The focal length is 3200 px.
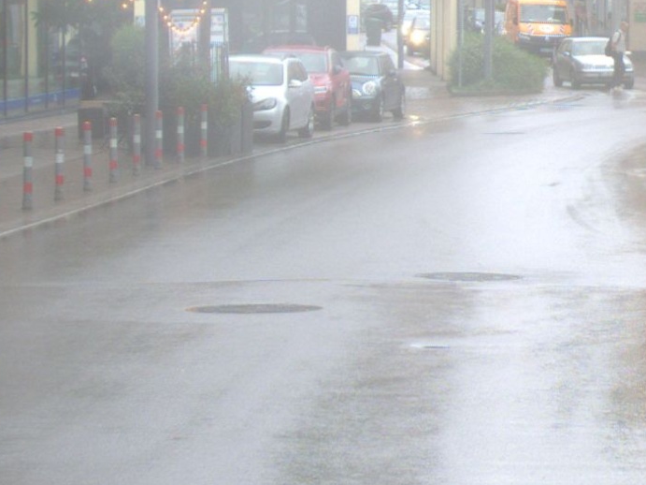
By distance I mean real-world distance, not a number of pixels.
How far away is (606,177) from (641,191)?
0.61ft

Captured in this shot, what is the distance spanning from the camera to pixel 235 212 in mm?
48517

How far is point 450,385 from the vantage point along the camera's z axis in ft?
52.4

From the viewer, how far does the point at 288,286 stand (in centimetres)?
2237

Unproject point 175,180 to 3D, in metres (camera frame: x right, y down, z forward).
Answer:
(-1.92, -0.81, 41.82)

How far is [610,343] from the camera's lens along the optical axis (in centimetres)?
1876

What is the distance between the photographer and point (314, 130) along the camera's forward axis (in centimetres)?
5479

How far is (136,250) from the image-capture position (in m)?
39.7

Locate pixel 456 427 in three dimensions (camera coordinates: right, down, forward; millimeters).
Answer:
(589, 810, 14170)

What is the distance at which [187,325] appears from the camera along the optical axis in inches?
762

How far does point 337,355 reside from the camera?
1731 centimetres

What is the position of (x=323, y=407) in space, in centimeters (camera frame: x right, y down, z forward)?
(1, 75, 1472)

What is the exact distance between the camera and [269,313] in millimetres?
20081

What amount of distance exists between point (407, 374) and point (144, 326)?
145 inches
